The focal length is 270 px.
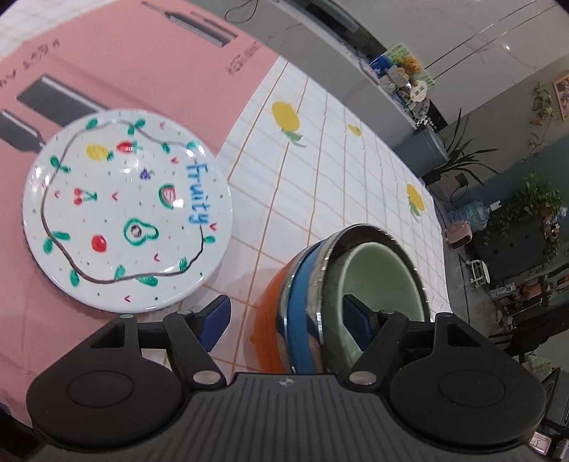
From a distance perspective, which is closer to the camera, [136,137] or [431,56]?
[136,137]

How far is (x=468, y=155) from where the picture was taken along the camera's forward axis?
1.47m

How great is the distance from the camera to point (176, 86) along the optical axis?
22.5 cm

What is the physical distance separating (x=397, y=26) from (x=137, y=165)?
1650mm

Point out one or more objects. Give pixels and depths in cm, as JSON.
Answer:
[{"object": "white plate", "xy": [126, 217], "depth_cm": 13.8}]

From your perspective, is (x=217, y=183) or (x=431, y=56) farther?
(x=431, y=56)

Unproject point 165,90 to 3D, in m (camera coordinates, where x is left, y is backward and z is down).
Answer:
(0.119, -0.215, -0.147)

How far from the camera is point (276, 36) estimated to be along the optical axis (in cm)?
105.9

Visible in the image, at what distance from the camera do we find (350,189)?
0.35 m

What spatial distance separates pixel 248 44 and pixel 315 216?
31.4 cm

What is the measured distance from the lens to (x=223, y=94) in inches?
10.39

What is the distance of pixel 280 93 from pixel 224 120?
0.13 metres

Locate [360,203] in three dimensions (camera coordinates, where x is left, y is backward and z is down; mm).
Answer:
(-103, -352, -46)

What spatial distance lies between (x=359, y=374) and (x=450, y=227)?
2.27m

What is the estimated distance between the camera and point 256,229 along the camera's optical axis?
8.86 inches

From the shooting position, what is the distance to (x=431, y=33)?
102.5cm

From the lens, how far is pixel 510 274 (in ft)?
7.82

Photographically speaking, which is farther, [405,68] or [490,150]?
[490,150]
